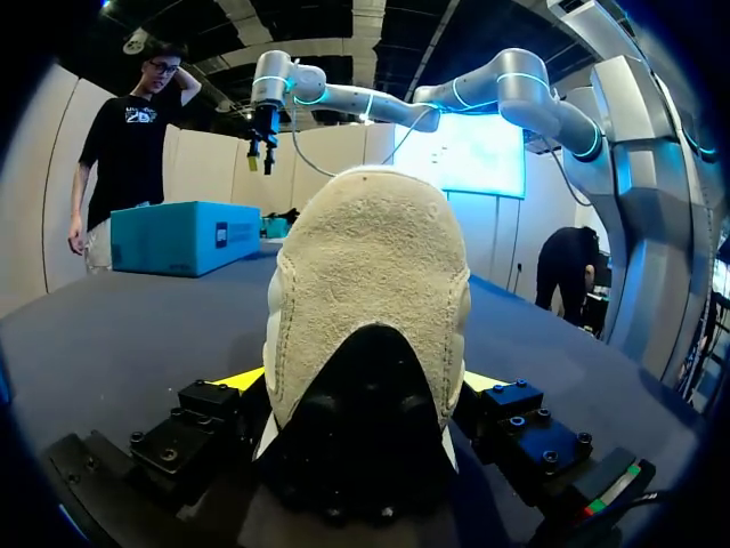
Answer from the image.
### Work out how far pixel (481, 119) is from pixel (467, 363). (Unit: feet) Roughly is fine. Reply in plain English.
The segment joining pixel (481, 119) and pixel (467, 363) has a length of 6 feet.

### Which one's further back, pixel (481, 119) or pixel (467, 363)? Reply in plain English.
From the camera's viewpoint, the farther of pixel (481, 119) and pixel (467, 363) is pixel (481, 119).

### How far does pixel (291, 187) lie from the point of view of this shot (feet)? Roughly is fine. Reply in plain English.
In this image, the depth of pixel (291, 187) is roughly 8 feet.

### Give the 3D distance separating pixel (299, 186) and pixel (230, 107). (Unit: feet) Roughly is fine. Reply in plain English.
As the crow flies, pixel (299, 186) to pixel (230, 107) is 12 feet.

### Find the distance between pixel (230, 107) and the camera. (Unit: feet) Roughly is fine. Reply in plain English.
Pixel (230, 107) has a depth from the camera of 12 feet.

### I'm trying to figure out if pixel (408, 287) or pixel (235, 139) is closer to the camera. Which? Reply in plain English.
Weighing pixel (408, 287) against pixel (235, 139) for camera distance, the nearer is pixel (408, 287).

